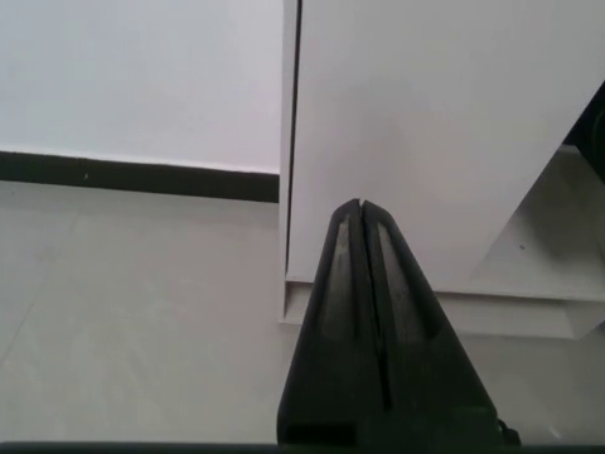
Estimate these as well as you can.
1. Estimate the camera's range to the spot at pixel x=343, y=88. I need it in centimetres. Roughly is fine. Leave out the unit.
29
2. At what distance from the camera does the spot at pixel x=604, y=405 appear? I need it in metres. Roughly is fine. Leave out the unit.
0.54
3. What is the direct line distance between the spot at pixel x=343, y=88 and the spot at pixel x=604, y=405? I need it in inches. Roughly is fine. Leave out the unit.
23
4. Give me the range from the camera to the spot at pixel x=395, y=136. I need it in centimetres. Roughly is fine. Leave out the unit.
32
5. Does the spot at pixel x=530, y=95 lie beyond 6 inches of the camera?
Yes
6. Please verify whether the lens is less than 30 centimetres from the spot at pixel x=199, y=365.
No
